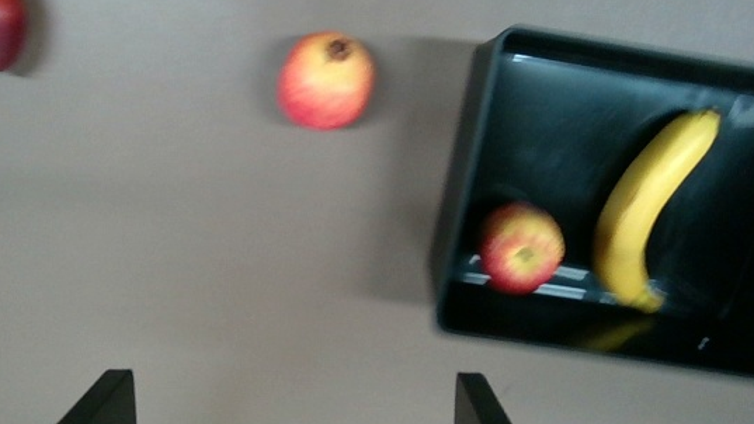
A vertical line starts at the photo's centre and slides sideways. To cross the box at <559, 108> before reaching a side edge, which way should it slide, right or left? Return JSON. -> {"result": "right"}
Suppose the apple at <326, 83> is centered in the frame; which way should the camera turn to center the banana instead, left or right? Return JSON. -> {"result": "right"}
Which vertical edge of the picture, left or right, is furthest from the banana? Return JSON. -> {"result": "left"}
